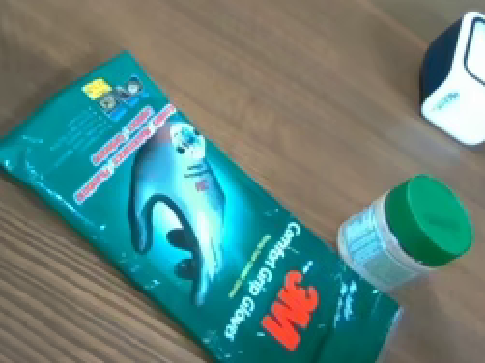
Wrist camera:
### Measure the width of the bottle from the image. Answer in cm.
around 6.2 cm

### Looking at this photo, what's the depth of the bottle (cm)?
around 44.4 cm

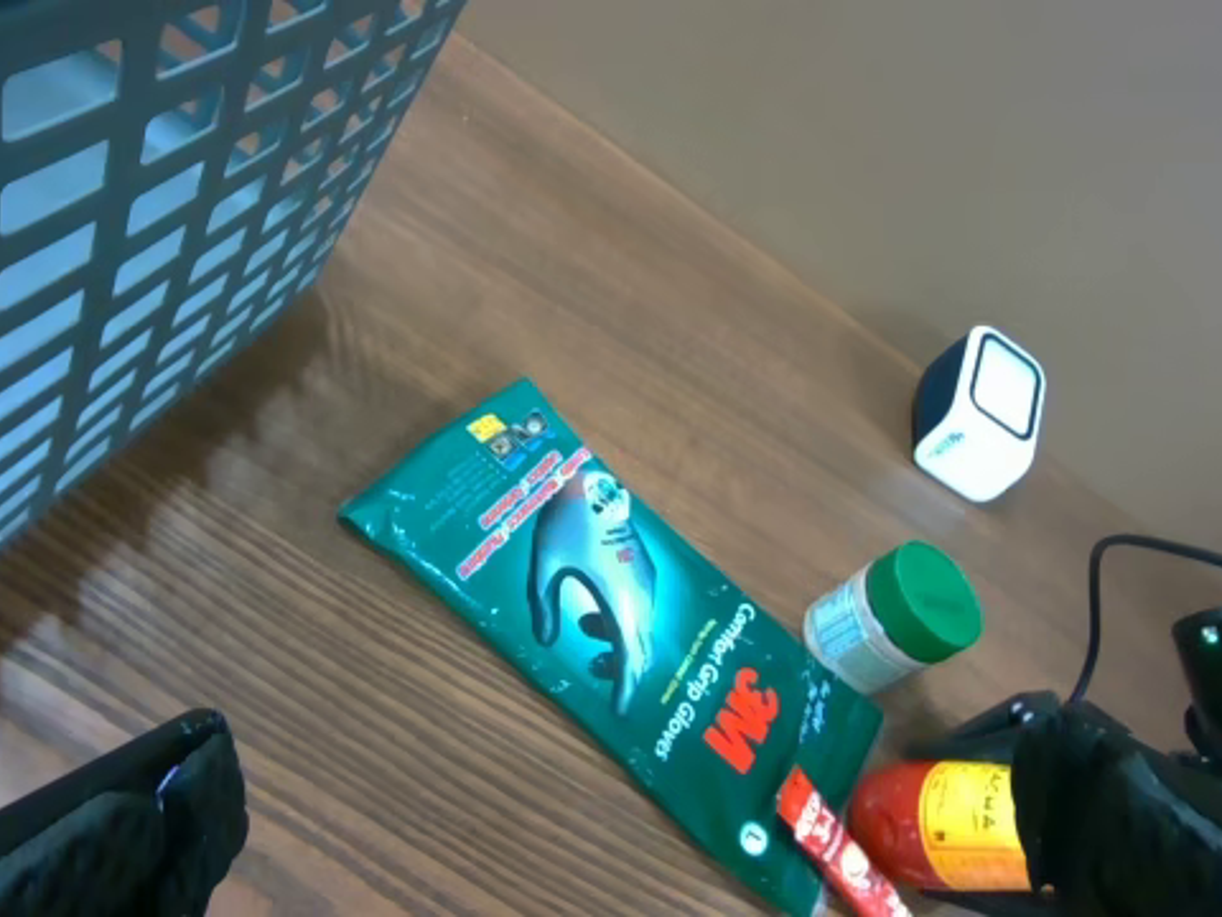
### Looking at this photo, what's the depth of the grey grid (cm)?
around 20.7 cm

